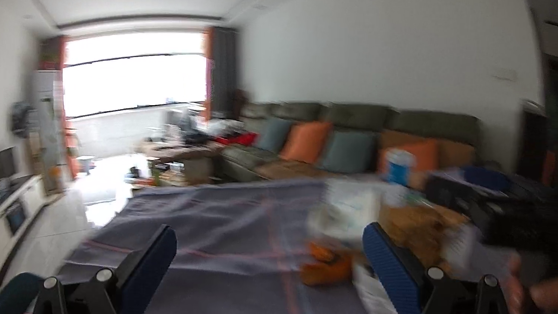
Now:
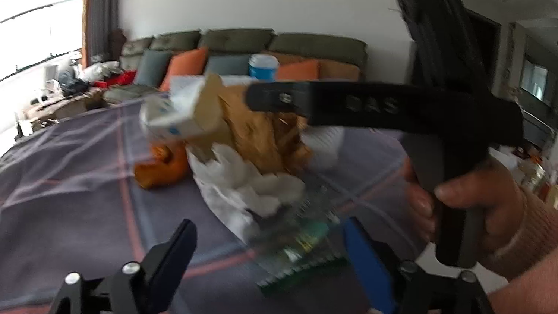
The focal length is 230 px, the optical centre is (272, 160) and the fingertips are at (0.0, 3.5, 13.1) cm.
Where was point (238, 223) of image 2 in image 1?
out of view
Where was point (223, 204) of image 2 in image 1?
[386, 313]
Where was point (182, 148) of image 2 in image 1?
[347, 256]
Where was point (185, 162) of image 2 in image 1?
[348, 269]
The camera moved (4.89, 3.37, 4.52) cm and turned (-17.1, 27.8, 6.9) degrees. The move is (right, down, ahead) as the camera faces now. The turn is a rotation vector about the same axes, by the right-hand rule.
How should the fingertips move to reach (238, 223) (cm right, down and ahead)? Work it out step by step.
Match in image 1: out of view, so can't triangulate
Depth by eye ≈ 14.2 cm
Right of the camera = (x - centre x) × depth / focal length = (238 - 272) × 14.2 / 230 = -2.1 cm
Down from the camera = (y - centre y) × depth / focal length = (223 - 160) × 14.2 / 230 = 3.9 cm
From the fingertips = (right, down, depth) - fingertips = (-2.1, 3.9, 14.2) - (0.0, 3.5, 13.1) = (-2.1, 0.4, 1.1) cm
Would the fingertips close on that exact spot? maybe
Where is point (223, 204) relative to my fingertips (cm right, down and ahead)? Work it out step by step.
Match in image 1: (386, 313)
Lens distortion: too large to triangulate
Depth by eye ≈ 14.9 cm
Right of the camera ≈ -3.2 cm
Down from the camera ≈ 3.0 cm
From the fingertips = (right, down, depth) - fingertips = (-3.2, 3.0, 14.9) - (0.0, 3.5, 13.1) = (-3.2, -0.5, 1.8) cm
Would the fingertips close on that exact spot? no
